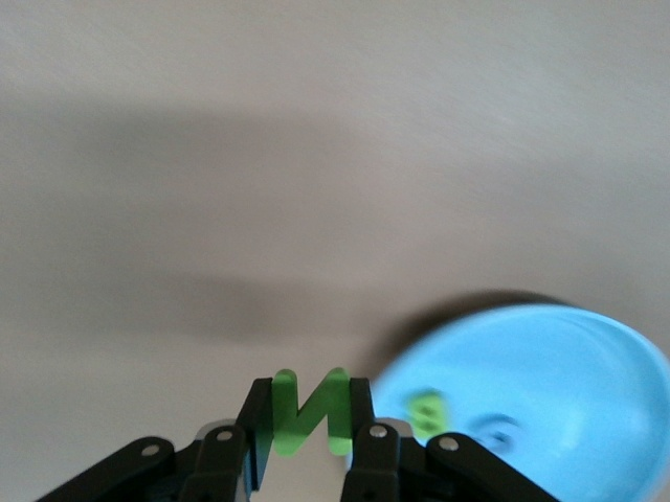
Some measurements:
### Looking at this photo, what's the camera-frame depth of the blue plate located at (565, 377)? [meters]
Depth: 0.253 meters.

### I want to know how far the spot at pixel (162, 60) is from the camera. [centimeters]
Estimated at 19.4 centimeters.

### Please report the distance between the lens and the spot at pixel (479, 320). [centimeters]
About 21.2 centimeters from the camera.

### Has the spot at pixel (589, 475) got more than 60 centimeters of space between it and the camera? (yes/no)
No.

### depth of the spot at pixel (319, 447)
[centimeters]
That's 26.8 centimeters.

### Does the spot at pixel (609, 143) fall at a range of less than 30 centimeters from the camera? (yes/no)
Yes.

